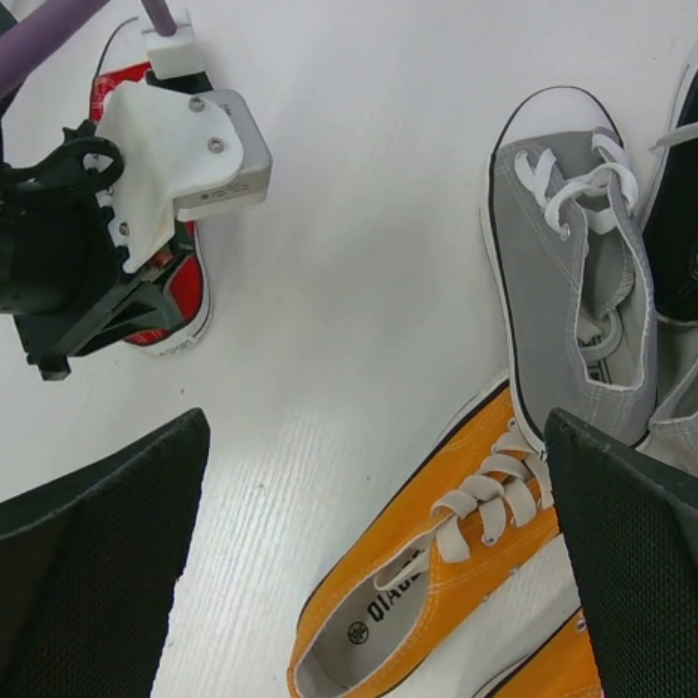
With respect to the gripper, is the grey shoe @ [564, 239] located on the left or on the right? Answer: Right
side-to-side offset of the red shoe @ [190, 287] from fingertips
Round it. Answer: 12 cm to the left
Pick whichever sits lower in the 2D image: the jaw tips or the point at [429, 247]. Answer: The jaw tips
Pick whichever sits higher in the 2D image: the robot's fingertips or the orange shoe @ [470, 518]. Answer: The robot's fingertips
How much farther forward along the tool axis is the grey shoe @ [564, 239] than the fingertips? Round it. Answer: 14 cm
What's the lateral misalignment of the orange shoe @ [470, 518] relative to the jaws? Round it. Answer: 4 cm to the right
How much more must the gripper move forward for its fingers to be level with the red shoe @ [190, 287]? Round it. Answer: 19 cm
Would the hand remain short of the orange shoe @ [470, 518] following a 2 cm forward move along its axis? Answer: Yes
